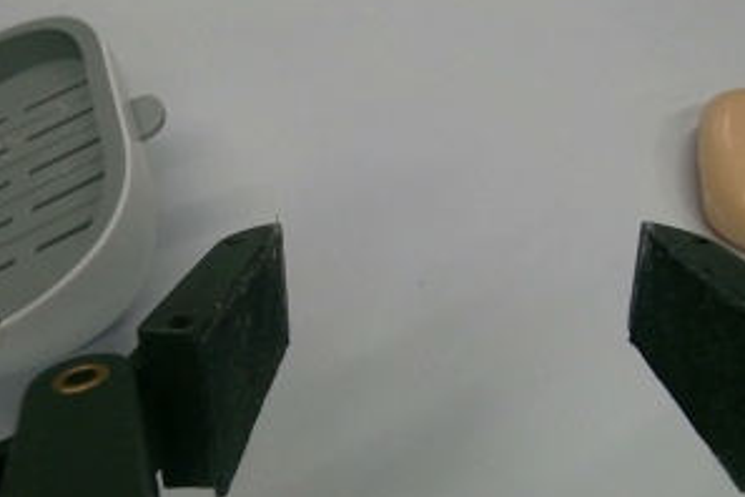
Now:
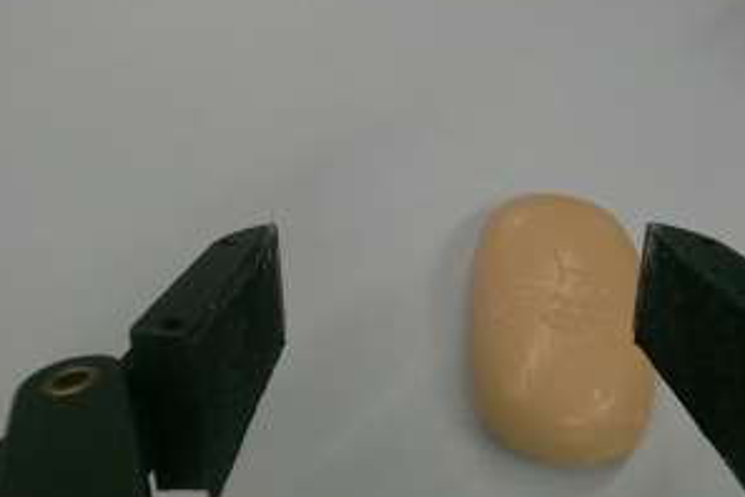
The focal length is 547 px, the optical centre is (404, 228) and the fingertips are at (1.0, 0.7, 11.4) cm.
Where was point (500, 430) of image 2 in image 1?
[725, 234]
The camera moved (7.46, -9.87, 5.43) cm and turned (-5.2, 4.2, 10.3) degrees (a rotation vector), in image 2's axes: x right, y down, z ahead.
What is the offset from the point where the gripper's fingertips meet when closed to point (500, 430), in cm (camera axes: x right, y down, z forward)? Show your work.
Match in image 1: (725, 234)
Lens distortion: small
Without the rotation = (725, 234) rotated by (5.2, -4.2, -10.3) degrees = (667, 133)
Shift in y = 133 - 430 = -297 px
Pixels from centre = 133 - 228 = -95 px
Depth = (focal length * move down - pixels from centre * move ahead) / shift = (547 * (-9.87) - (-95) * 5.43) / (-297) = (-5398.89 - (-515.85)) / (-297) = -4883.04 / (-297) = 16.4 cm
Right of the camera = (x - centre x) * depth / focal length = (500 - 404) * 16.4 / 547 = 2.9 cm
Down from the camera = (y - centre y) * depth / focal length = (430 - 228) * 16.4 / 547 = 6.1 cm
Offset = (right, down, depth) - fingertips = (2.9, 6.1, 16.4) - (1.0, 0.7, 11.4) = (1.9, 5.4, 5.0) cm
Between the fingers? no
